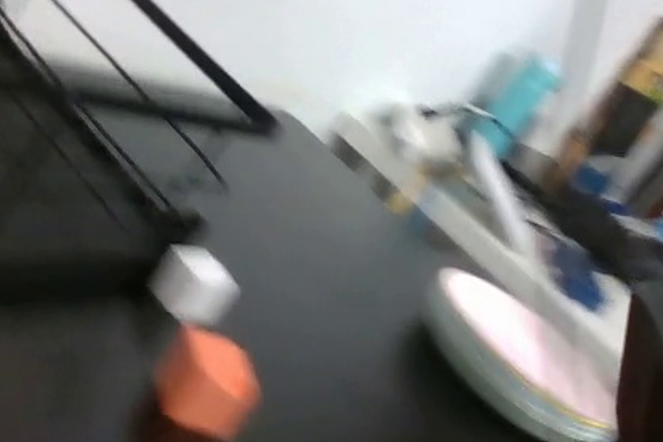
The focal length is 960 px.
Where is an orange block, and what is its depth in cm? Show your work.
Position in the image: (207, 386)
Edges: (165, 357), (249, 411)
Apparent size = √((249 − 165)² + (411 − 357)²) = 100 px
True size ≈ 5.7 cm
Depth = focal length × true size / apparent size = 960 × 5.7 / 100 = 54.7 cm
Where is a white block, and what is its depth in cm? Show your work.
Position in the image: (192, 285)
Edges: (168, 311), (218, 261)
Apparent size = √((218 − 168)² + (311 − 261)²) = 71 px
True size ≈ 4.7 cm
Depth = focal length × true size / apparent size = 960 × 4.7 / 71 = 63.5 cm
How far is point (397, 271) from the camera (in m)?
0.98
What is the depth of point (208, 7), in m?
1.09
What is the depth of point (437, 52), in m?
1.59
